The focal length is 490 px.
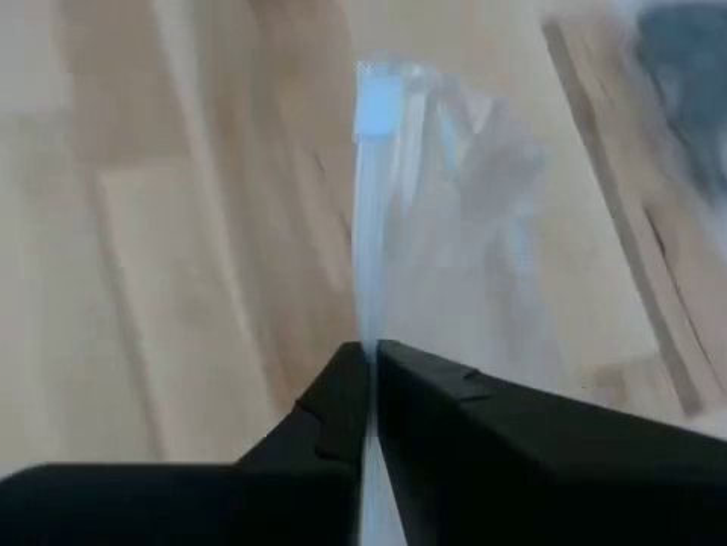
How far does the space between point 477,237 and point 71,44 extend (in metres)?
0.21

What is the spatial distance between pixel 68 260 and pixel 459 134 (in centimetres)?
18.6

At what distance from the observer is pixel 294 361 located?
0.21m

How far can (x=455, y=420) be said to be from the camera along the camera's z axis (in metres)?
0.07

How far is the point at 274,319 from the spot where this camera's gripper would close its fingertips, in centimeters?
10.9

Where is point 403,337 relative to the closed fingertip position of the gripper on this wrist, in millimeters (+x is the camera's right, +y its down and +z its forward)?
(17, 9, 107)

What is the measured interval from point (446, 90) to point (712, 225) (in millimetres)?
139

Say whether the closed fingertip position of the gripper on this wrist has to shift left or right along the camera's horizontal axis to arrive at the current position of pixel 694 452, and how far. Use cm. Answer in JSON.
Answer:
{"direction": "right", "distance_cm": 3.1}

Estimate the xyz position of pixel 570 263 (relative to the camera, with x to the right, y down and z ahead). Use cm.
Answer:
(9.3, -0.4, 23.2)

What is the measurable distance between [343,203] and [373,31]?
8.7 cm

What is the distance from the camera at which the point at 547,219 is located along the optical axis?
0.766 ft

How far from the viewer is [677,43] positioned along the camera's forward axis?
0.804ft

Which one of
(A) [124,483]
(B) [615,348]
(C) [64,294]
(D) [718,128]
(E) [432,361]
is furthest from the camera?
(D) [718,128]

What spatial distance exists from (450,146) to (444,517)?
19.3 cm

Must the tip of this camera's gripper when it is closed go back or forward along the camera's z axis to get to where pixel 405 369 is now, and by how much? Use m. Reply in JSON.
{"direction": "back", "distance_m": 0.023}

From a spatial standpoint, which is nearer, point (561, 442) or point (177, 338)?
point (561, 442)

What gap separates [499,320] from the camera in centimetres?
22.3

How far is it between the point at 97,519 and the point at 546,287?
0.22 meters

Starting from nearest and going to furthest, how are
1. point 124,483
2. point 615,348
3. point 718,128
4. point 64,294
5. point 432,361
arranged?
point 124,483
point 432,361
point 64,294
point 615,348
point 718,128

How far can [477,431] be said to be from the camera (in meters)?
0.06

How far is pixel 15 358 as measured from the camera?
19.5cm

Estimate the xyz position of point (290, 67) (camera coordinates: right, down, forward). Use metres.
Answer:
(-0.035, -0.097, 0.229)

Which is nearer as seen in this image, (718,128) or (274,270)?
(274,270)

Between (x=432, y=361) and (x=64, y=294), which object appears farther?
(x=64, y=294)

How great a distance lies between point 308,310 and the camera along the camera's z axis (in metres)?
0.21

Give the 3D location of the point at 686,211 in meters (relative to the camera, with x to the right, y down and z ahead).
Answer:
(0.150, -0.029, 0.242)

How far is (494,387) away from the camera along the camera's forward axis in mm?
73
